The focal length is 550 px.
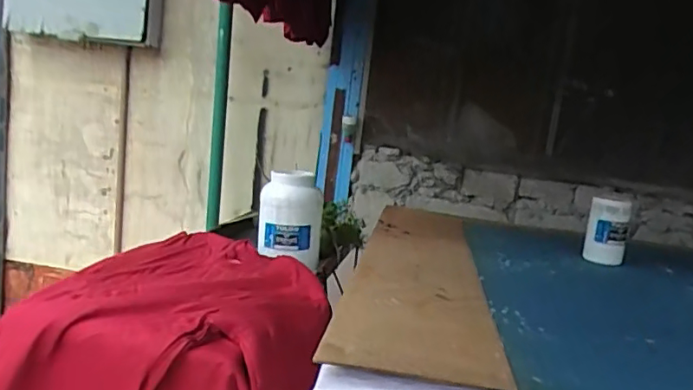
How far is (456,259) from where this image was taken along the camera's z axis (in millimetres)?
1288

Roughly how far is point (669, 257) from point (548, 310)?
42.92 inches

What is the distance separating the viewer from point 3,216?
84.24 inches

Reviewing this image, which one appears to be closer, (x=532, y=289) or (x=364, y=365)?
(x=364, y=365)

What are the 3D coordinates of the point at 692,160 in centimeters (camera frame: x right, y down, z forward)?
(115.1, -11.4, 183.3)

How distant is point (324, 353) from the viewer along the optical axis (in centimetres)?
76.8

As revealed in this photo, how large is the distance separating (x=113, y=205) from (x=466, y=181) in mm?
1332

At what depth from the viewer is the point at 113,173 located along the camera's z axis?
6.874ft

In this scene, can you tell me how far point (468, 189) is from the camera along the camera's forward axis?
1.95 m

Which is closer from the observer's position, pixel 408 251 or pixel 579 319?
pixel 579 319

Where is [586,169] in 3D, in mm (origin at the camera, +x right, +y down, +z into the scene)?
(864, -92, 1988)

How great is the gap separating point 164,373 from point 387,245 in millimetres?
657

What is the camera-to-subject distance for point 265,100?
2.06 metres

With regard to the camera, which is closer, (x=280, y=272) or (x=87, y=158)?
(x=280, y=272)

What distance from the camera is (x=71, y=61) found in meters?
1.75

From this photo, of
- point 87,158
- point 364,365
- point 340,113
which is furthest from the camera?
point 340,113

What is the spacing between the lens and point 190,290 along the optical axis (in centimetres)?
92.0

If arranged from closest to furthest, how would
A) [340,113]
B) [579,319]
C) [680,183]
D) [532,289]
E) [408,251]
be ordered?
[579,319]
[532,289]
[408,251]
[680,183]
[340,113]

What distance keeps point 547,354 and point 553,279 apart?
394 millimetres

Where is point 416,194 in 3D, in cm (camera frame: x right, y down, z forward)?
(24.8, -0.2, 196.4)

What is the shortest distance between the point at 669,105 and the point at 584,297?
3.646ft

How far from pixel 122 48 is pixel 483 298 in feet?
4.30

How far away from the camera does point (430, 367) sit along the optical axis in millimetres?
761
